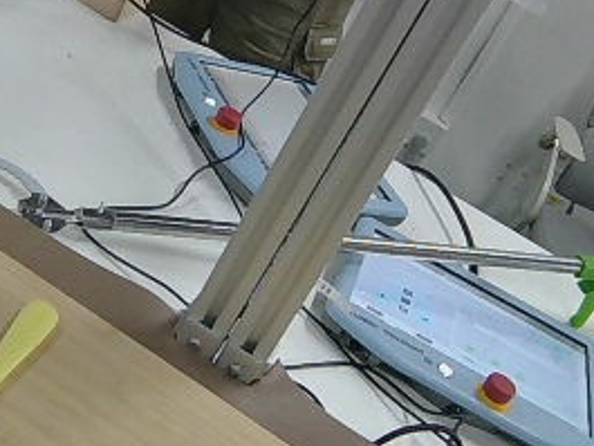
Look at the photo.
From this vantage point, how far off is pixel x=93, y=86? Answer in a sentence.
From the lens, pixel x=93, y=86 is about 1163mm away.
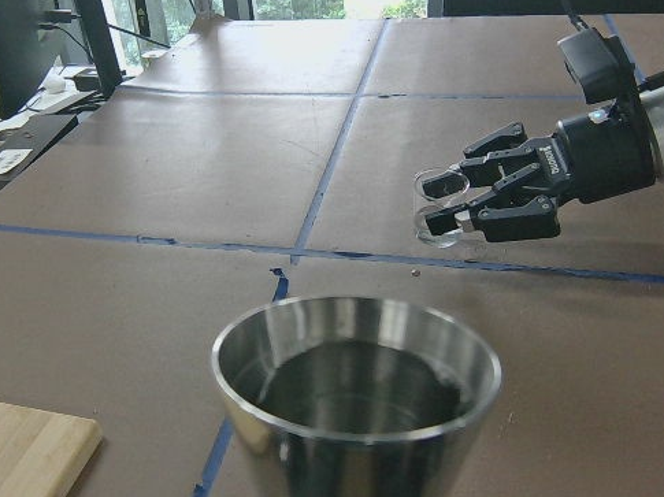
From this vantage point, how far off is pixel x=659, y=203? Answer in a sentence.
From the lens, pixel x=659, y=203 is about 667mm away.
